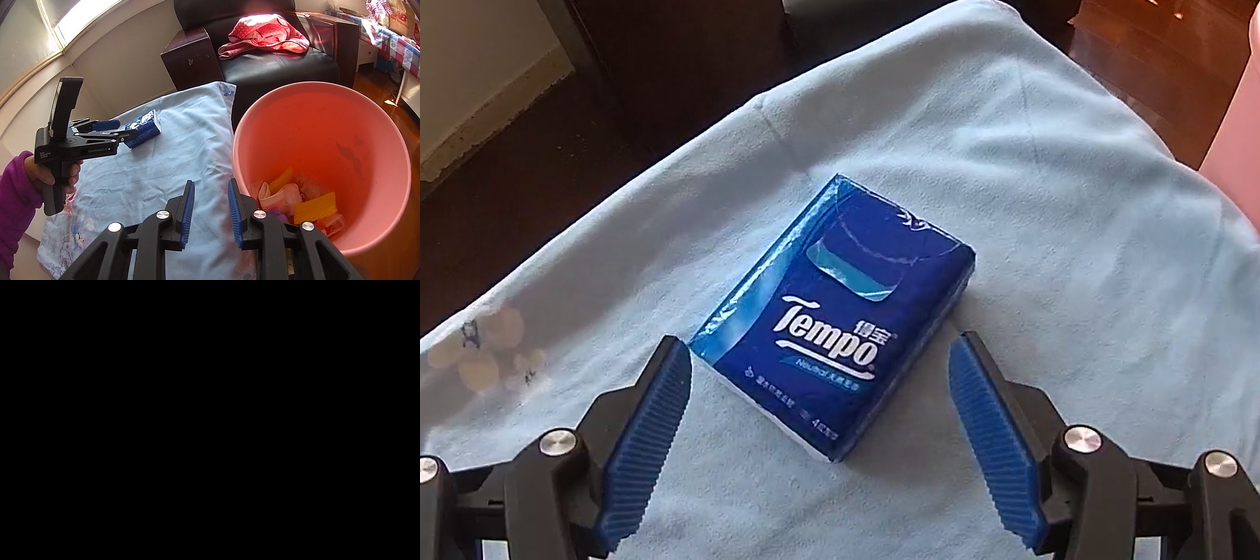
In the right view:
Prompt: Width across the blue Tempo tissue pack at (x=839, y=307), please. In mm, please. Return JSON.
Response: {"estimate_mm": 54}

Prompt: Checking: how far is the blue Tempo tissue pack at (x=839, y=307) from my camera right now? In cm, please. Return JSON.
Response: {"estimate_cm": 13.9}

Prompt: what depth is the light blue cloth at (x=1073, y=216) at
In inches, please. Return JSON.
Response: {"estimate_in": 6.8}

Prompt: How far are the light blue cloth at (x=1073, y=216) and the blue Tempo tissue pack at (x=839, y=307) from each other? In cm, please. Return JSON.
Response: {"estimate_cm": 9.9}

